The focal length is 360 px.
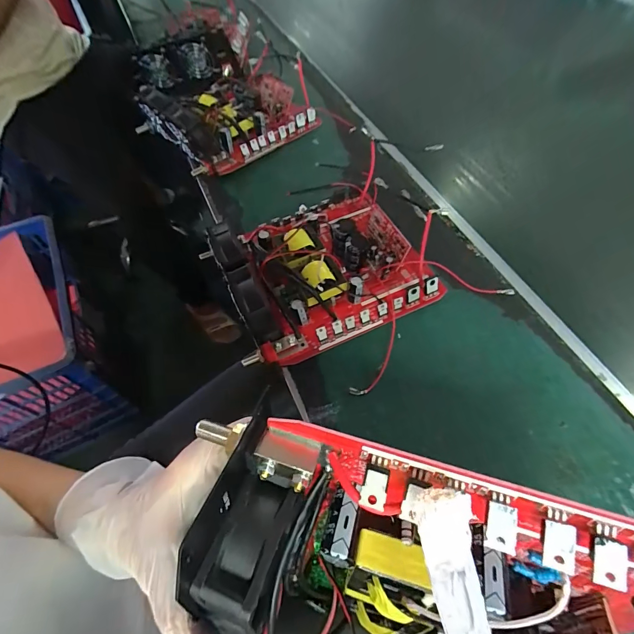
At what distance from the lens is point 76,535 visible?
0.663 feet

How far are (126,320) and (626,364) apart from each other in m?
1.424

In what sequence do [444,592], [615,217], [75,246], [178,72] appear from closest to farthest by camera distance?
[444,592] < [178,72] < [615,217] < [75,246]

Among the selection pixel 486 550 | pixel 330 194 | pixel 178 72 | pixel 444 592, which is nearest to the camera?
pixel 444 592

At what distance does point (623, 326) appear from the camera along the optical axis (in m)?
0.837

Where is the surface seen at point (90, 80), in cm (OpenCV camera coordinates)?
(-42.7, -44.6, 67.3)

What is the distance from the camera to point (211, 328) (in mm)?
1148

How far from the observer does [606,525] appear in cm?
13.2

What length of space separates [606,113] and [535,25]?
0.470m

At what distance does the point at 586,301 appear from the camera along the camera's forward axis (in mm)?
836

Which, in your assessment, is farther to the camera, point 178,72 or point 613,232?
point 613,232

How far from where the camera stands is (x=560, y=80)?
0.976 metres

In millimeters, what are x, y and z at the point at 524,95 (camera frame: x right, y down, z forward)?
(590, -629, 1015)

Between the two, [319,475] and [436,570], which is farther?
[319,475]

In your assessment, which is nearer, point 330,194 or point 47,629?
point 47,629

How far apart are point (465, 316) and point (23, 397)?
803 mm

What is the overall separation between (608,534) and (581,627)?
83 millimetres

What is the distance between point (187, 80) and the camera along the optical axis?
52.7 centimetres

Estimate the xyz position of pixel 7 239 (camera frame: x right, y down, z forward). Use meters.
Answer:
(-0.692, -0.174, 0.800)

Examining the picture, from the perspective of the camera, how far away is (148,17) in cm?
57.6

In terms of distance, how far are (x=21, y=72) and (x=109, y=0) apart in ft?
2.242

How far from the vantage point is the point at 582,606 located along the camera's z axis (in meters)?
0.171

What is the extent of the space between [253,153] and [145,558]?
473 millimetres
